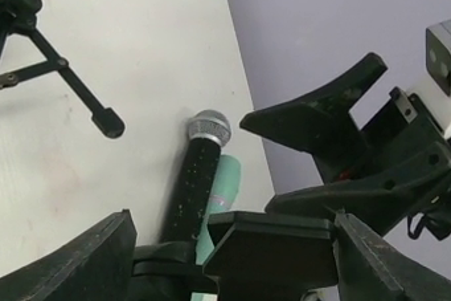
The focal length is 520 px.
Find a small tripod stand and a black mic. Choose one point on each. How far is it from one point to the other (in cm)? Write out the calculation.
Small tripod stand: pixel (11, 3), depth ≈ 35.2 cm
Black mic: pixel (208, 129), depth ≈ 60.5 cm
Gap across the image ≈ 13.3 cm
Depth gap = 60.5 − 35.2 = 25.3 cm
Total distance = √(gap across the image² + depth gap²) = √(13.3² + 25.3²) = 28.6 cm
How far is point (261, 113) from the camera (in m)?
0.411
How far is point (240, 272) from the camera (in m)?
0.140
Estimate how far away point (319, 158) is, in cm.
44.8
